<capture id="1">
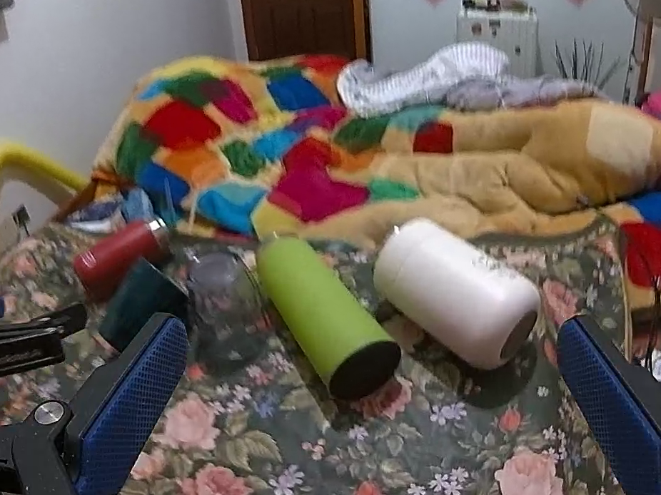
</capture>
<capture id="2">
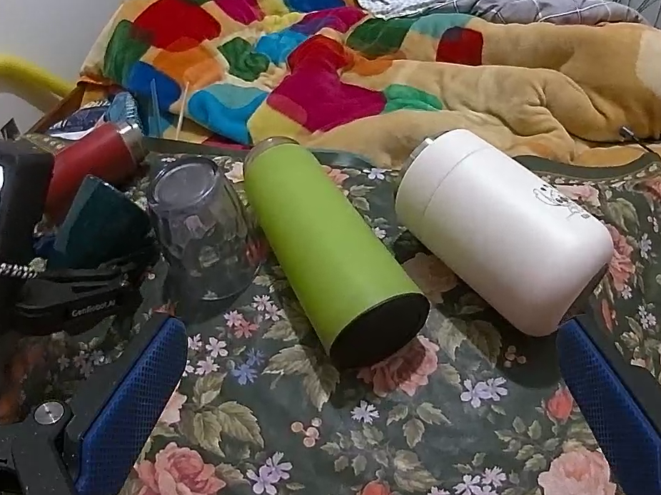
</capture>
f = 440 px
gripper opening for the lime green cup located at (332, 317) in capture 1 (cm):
6.1
